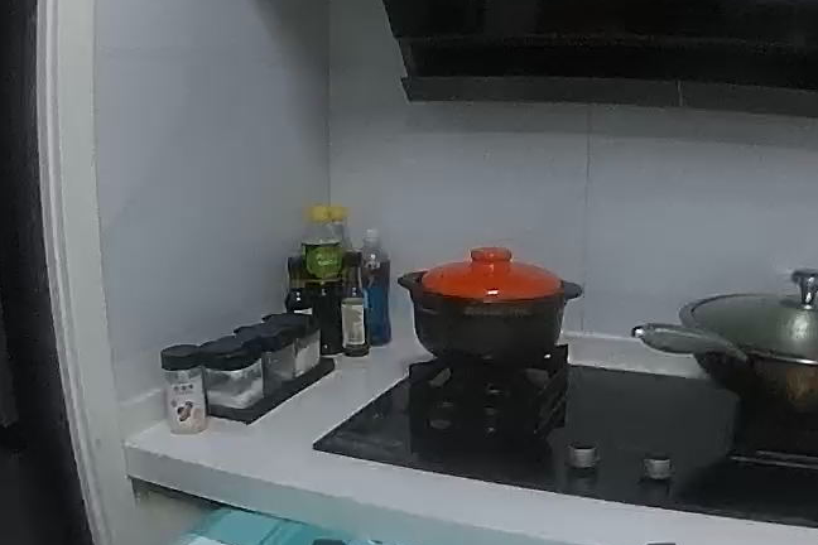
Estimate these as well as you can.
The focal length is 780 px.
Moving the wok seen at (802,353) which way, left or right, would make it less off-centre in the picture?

left

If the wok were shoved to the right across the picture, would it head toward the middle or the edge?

the edge

